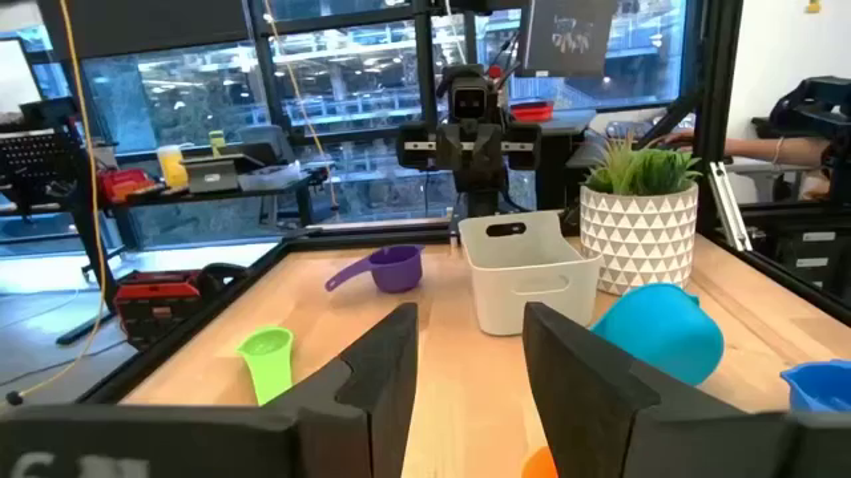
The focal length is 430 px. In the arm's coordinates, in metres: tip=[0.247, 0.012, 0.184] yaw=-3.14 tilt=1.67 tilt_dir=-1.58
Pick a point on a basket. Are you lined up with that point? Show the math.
Basket: at (529, 270)
Spot straight below the gripper: below the image
Gap right in the image ≈ 0.081 m
Gap up in the image ≈ 0.304 m
Image right, in the arm's axes = (cos(yaw), sin(yaw)) = (cos(-3.14), sin(-3.14)) = (-1.000, -0.002)
Image up, in the arm's axes = (-sin(yaw), cos(yaw)) = (0.002, -1.000)
Move = gap right × image right + gap up × image up = 0.081 × (-1.000, -0.002) + 0.304 × (0.002, -1.000) = (-0.080, -0.304) m
Goal = tip + move = (0.247, 0.012) + (-0.080, -0.304) = (0.167, -0.292) m
Length of the move = √((-0.080)² + (-0.304)²) = 0.314 m
Lined up (within 0.02 m)? 0.314 ≥ 0.02, so no
